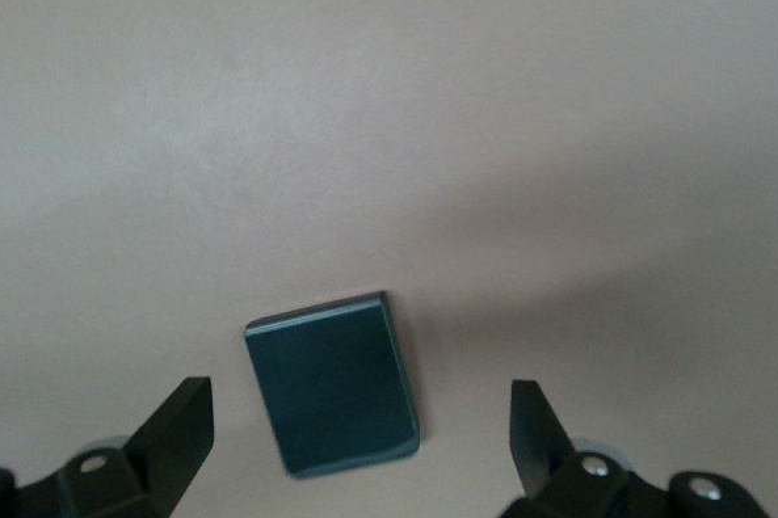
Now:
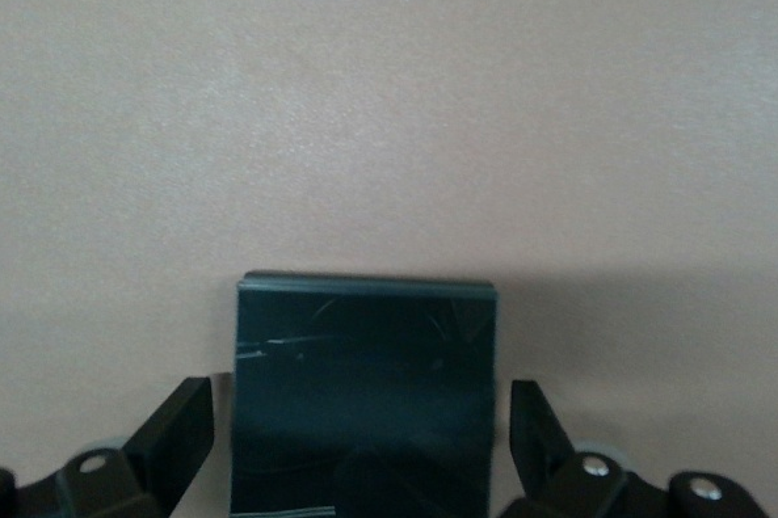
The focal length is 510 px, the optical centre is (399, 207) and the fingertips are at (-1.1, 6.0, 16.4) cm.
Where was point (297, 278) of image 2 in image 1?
[292, 317]
